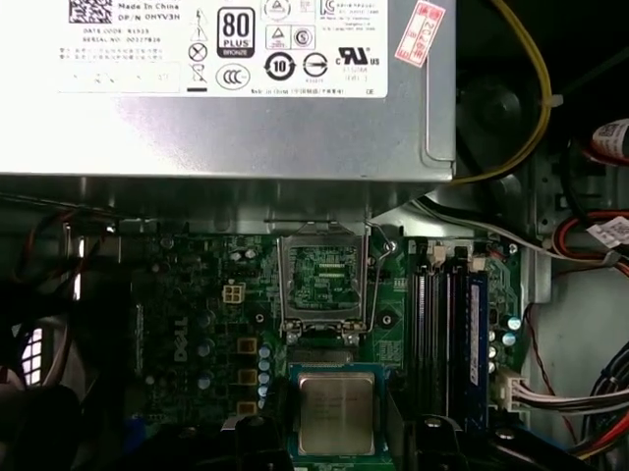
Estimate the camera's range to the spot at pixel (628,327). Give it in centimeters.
25 centimeters

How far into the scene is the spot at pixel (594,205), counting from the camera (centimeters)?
24 centimeters

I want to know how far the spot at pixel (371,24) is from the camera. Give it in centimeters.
9 centimeters

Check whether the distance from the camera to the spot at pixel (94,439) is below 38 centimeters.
Yes

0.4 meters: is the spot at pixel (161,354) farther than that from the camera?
No

